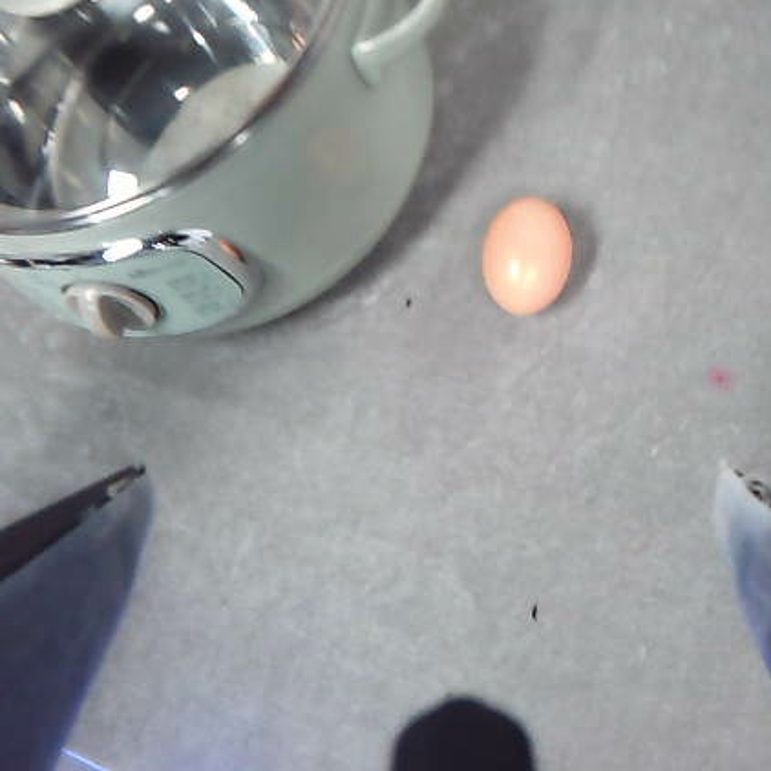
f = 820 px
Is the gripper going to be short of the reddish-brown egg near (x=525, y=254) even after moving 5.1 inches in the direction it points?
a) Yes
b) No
a
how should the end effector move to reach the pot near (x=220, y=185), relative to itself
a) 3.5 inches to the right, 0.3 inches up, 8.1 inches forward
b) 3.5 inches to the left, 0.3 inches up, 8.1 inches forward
b
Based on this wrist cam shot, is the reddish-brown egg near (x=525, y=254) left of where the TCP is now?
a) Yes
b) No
b
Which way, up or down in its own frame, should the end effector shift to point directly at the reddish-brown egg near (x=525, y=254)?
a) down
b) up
a
